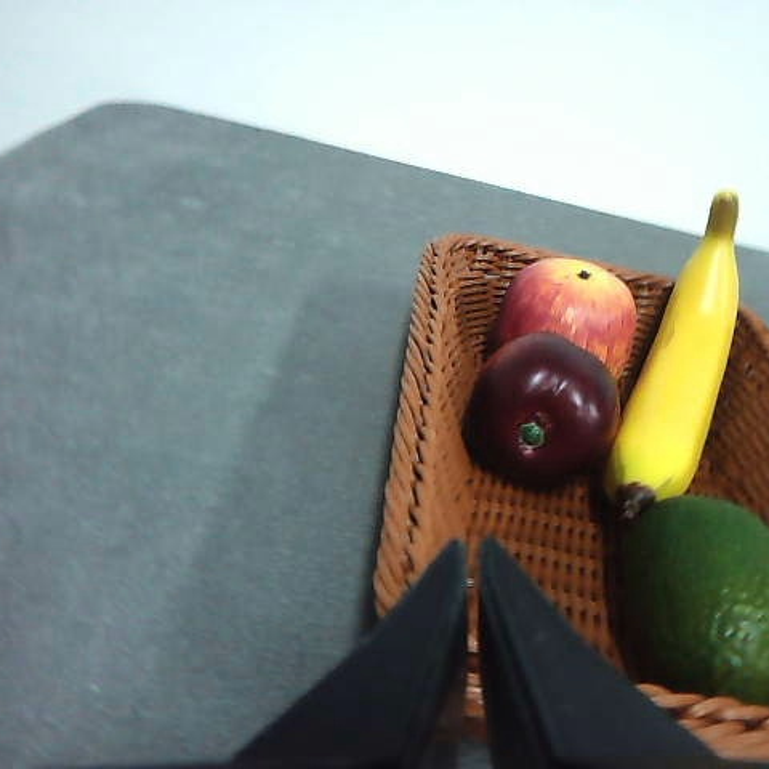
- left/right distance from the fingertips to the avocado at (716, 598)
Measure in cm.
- 7.4 cm to the right
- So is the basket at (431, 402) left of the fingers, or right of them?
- left
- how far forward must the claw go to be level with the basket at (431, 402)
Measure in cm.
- approximately 13.4 cm
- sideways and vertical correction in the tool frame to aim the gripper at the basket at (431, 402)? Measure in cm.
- 1.6 cm to the left; 2.5 cm down
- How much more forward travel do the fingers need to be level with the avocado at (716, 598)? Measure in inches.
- approximately 3.2 in
